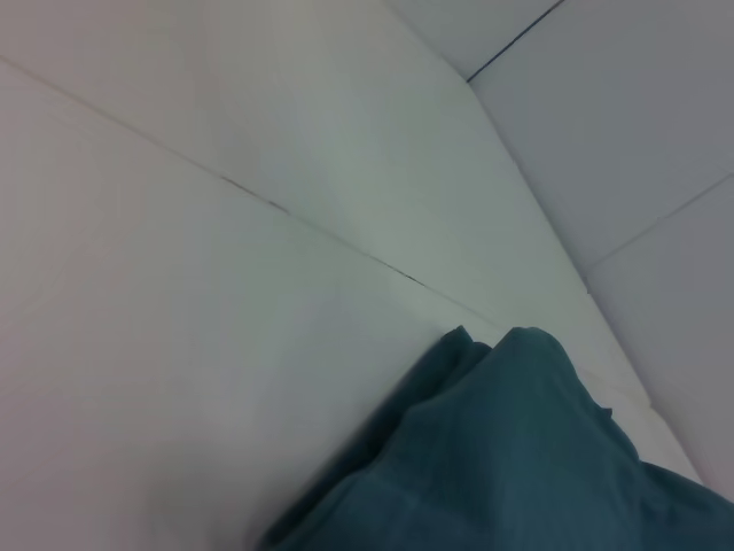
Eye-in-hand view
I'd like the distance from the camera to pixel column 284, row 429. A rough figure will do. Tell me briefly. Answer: The depth is 263 mm.
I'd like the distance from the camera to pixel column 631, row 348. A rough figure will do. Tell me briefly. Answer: Roughly 839 mm.
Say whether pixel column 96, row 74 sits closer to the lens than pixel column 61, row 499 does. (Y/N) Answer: N
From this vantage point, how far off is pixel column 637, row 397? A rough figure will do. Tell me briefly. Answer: 739 mm, roughly.
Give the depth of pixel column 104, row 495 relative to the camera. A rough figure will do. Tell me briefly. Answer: Around 189 mm.
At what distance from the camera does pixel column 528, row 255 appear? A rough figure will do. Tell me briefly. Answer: Around 744 mm.
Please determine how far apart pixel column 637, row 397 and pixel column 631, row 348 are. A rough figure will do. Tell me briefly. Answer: ~114 mm
